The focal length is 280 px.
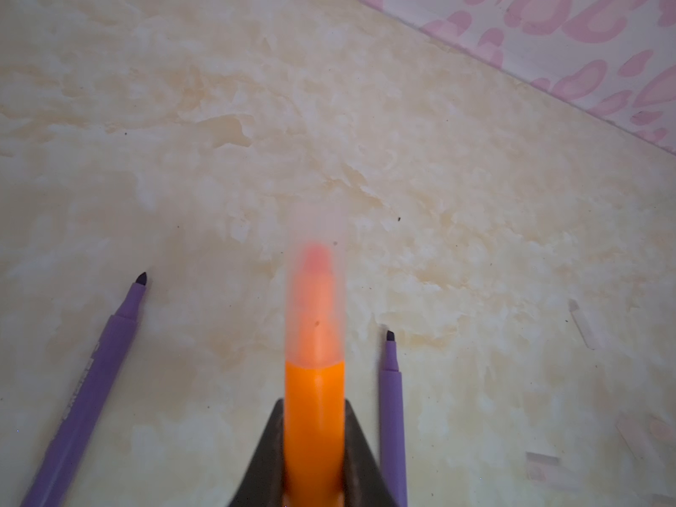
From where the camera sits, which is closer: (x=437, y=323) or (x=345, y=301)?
(x=345, y=301)

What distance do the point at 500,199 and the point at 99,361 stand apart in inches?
14.49

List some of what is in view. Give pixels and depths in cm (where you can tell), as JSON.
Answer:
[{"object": "frosted clear cap", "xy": [317, 280]}, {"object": "orange pen", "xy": [314, 394], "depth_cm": 6.3}]

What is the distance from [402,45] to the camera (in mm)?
342

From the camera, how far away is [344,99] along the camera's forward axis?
0.922ft

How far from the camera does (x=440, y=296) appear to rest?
0.255 metres

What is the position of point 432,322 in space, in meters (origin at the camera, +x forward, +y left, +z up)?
(0.244, -0.077, -0.053)

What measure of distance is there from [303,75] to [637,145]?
0.539m

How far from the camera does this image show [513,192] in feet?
1.106

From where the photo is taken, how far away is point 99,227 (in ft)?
0.546

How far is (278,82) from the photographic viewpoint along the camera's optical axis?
256 millimetres

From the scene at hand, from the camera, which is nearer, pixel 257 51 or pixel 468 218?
pixel 257 51

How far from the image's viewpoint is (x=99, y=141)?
0.181 meters

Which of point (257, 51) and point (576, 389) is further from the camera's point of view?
point (576, 389)

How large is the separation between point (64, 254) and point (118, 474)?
12.0cm

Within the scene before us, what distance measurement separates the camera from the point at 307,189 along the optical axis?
235 mm

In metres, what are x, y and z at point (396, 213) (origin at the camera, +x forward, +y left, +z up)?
(0.264, -0.052, 0.033)

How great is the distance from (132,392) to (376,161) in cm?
25.0
